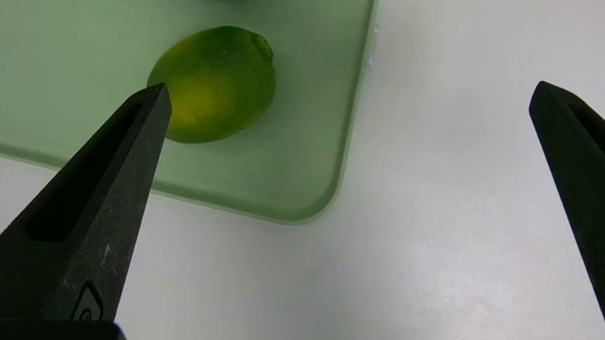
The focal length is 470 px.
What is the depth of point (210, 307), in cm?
32.2
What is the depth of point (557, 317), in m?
0.291
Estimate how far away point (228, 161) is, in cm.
32.5
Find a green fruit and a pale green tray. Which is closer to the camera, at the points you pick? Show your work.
Green fruit: at (215, 70), depth ≈ 26.7 cm
Pale green tray: at (30, 6), depth ≈ 35.2 cm
Compare the depths: 26.7 < 35.2
Closer: green fruit
